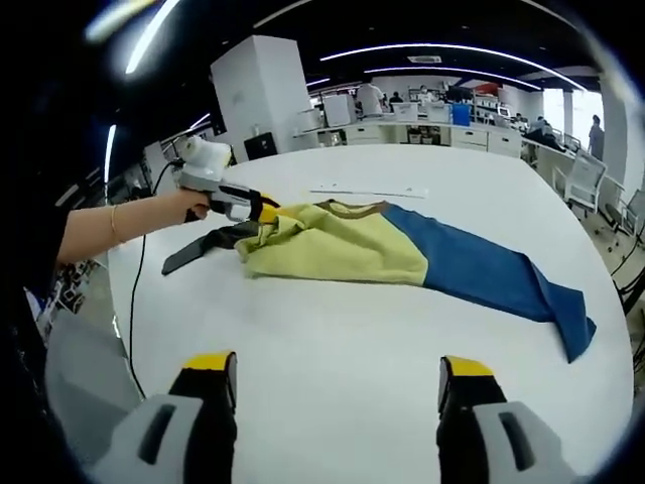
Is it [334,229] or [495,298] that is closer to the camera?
[495,298]

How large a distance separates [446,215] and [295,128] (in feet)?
8.737

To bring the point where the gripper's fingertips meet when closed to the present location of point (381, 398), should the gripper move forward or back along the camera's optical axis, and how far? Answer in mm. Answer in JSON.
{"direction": "forward", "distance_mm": 24}

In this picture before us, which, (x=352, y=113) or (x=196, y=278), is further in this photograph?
(x=352, y=113)

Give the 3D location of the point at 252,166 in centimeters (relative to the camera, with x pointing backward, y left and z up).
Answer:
(-110.7, 47.4, 53.9)

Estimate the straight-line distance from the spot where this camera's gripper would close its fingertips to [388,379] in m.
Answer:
0.076

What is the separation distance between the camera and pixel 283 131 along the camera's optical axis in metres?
2.446

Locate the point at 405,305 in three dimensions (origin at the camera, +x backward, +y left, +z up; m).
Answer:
(-0.226, -0.082, -0.053)

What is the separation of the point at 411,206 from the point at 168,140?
22.334ft

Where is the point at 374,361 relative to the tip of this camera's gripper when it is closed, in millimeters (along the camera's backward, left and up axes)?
(-54, -28, -42)

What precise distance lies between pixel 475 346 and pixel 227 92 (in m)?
3.627

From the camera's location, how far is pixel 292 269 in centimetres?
30.2

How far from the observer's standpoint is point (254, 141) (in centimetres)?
234.5

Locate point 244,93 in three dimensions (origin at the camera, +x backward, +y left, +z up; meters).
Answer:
(-2.082, 1.221, 2.277)

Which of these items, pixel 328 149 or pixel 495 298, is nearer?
pixel 495 298

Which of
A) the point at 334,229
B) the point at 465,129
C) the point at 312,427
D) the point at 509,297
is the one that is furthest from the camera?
the point at 465,129

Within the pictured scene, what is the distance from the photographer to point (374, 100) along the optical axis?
325.4cm

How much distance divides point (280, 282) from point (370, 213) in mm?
209

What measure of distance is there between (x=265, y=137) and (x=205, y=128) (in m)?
4.057

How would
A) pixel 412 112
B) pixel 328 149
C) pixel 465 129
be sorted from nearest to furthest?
pixel 328 149 → pixel 465 129 → pixel 412 112

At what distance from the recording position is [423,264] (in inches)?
9.87

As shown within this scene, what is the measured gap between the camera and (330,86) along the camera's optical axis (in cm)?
474.6

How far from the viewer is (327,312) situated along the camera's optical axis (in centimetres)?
23.8

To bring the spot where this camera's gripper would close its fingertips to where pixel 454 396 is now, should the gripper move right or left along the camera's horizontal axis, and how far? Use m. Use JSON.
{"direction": "right", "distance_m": 0.037}

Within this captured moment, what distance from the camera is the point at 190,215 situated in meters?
0.262

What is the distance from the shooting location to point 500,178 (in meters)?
0.454

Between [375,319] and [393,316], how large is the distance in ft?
0.066
